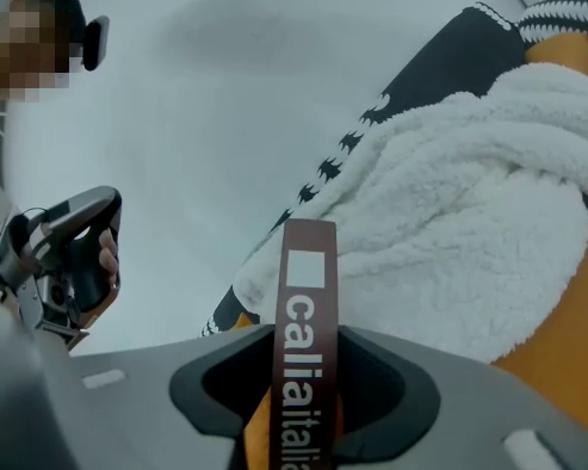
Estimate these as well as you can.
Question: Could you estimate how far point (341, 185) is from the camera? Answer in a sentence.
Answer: The depth is 0.258 m.

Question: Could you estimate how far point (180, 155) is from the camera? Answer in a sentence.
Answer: The depth is 0.390 m.

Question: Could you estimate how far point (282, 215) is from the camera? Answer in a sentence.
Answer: The depth is 0.431 m.

